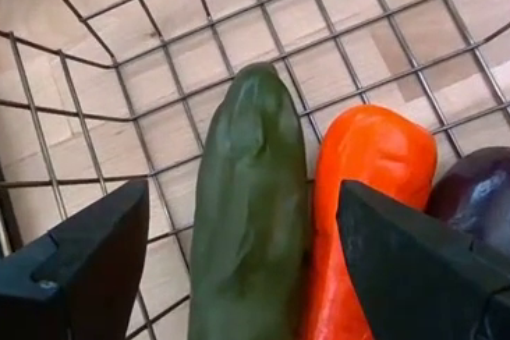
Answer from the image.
<question>Poking the purple eggplant so it drifts toward the orange carrot: left or right side, as the camera sees it?
a. left
b. right</question>
<answer>b</answer>
<question>Suppose the orange carrot is pushed on its left side, camera view. Does it slide toward the purple eggplant?
a. no
b. yes</question>
<answer>b</answer>
<question>In a top-to-bottom list of what's in the photo, would the purple eggplant be placed after the orange carrot?
a. yes
b. no</question>
<answer>a</answer>
